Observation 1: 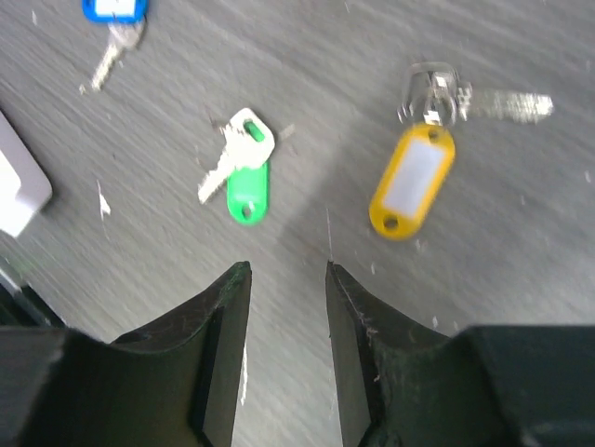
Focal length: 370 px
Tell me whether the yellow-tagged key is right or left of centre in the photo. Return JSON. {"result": "right"}
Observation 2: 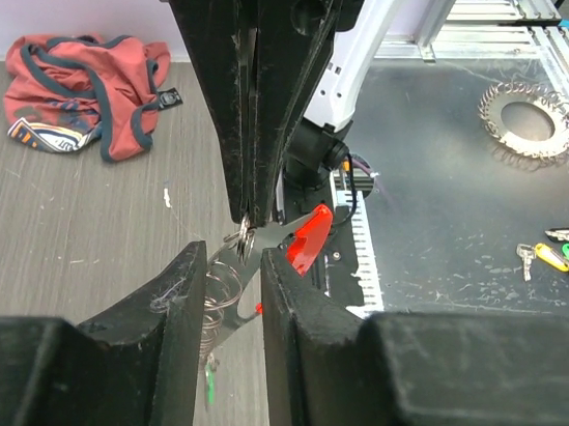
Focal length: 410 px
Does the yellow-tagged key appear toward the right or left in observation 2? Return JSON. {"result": "right"}
